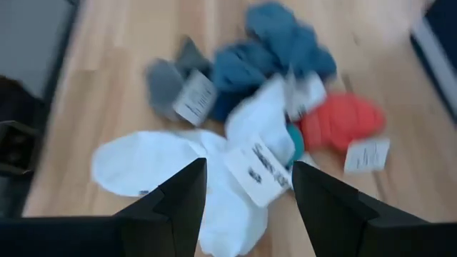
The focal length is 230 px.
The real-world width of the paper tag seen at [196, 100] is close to 1.4 inches.
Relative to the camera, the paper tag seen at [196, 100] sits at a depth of 9.6 inches.
